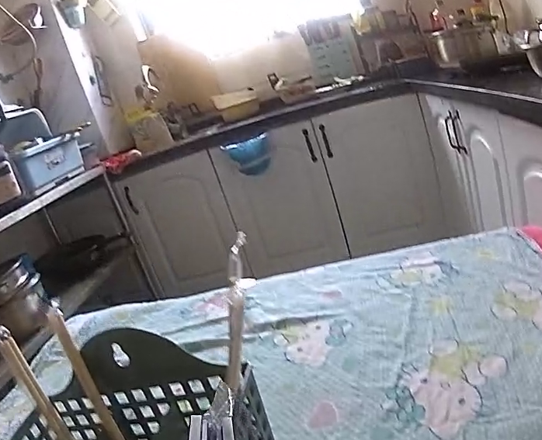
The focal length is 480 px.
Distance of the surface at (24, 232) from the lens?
182.6 cm or so.
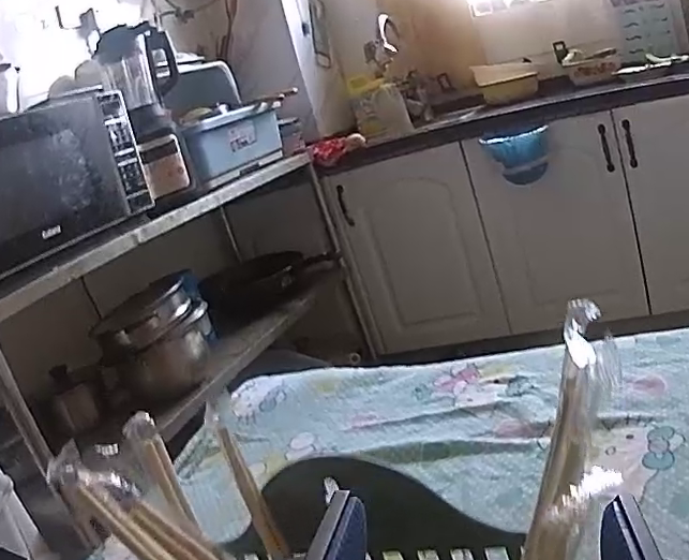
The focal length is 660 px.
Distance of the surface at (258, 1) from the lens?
208.1 cm or so.
